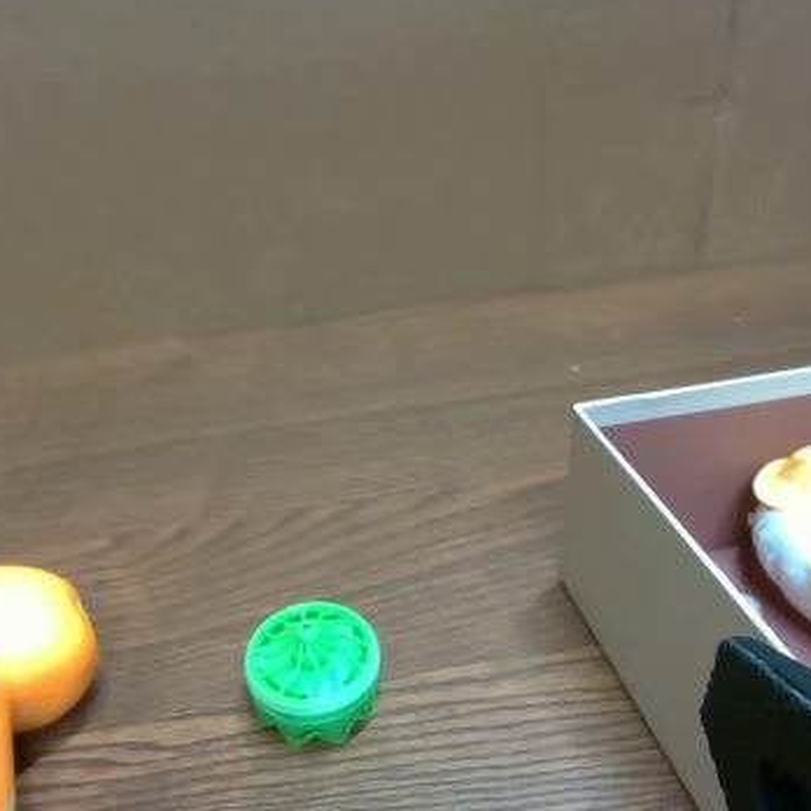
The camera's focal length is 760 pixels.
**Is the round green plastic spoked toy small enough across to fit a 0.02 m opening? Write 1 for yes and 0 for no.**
0

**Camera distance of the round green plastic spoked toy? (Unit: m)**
0.288 m

